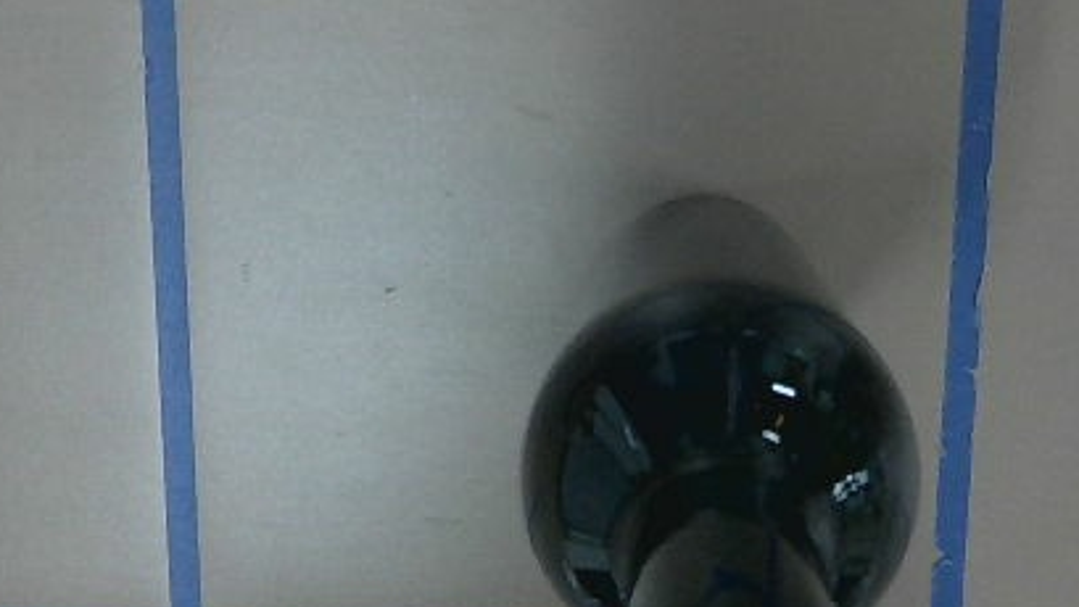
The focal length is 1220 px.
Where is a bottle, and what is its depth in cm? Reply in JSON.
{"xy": [721, 452], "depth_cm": 19.5}
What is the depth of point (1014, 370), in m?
0.370
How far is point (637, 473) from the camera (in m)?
0.199
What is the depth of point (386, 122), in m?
0.364
